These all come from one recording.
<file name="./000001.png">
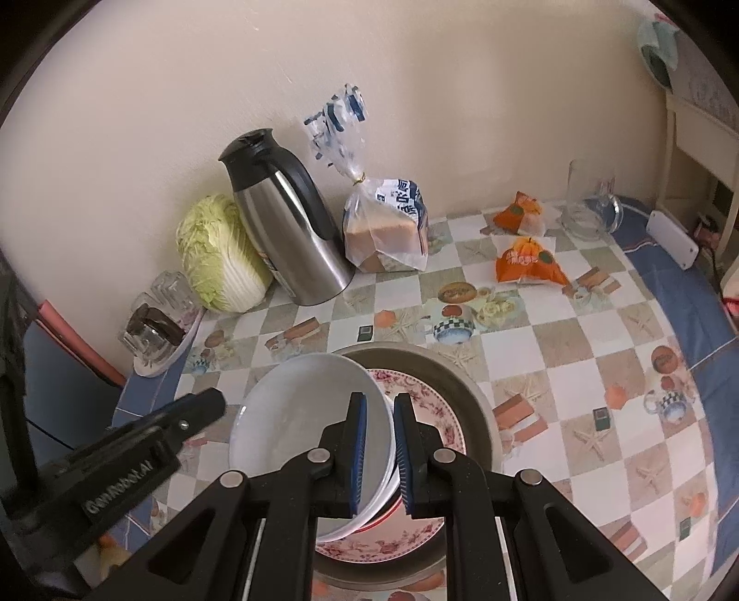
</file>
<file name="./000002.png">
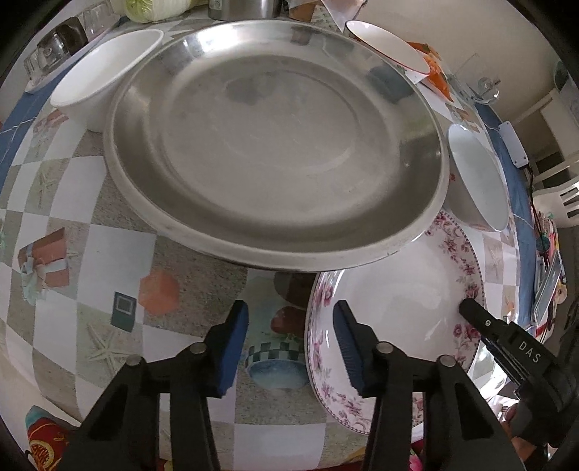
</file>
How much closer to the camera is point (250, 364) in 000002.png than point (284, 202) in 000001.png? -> 0.204 metres
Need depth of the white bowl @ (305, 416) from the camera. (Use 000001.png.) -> 0.177 metres
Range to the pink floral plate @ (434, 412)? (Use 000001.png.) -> 0.239 metres
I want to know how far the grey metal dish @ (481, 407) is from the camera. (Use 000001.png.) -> 0.215 metres
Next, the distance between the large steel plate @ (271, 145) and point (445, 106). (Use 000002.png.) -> 0.340 metres
